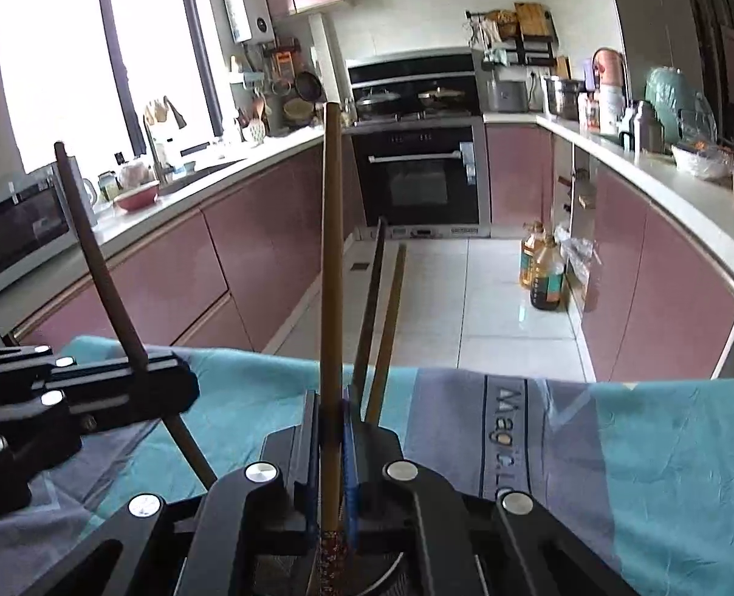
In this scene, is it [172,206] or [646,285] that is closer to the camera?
[646,285]

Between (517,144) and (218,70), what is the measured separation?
1908mm

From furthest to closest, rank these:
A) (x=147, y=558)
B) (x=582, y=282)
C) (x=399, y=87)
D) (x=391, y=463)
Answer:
(x=399, y=87), (x=582, y=282), (x=391, y=463), (x=147, y=558)

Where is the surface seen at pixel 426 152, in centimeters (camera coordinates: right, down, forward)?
(38.0, -88.5, 215.1)

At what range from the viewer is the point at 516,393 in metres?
0.299

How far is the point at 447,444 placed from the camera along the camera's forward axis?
0.895ft

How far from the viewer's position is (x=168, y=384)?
94 mm

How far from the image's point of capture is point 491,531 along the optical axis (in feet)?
0.216

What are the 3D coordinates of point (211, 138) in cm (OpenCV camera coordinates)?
(-96.9, -103.5, 208.2)

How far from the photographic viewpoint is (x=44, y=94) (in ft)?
3.062

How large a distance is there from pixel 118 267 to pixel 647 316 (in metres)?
1.278

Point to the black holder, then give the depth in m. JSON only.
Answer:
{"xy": [385, 588], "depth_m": 0.115}

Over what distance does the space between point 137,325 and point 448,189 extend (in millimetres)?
1953

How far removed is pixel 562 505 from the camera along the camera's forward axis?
0.677 ft

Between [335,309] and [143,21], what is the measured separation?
2.331 m

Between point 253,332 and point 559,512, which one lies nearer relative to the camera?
point 559,512

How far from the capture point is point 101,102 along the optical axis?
4.081ft

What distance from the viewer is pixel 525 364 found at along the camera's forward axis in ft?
4.425

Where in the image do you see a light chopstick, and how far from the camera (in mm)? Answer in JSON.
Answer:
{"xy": [332, 278], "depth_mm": 133}
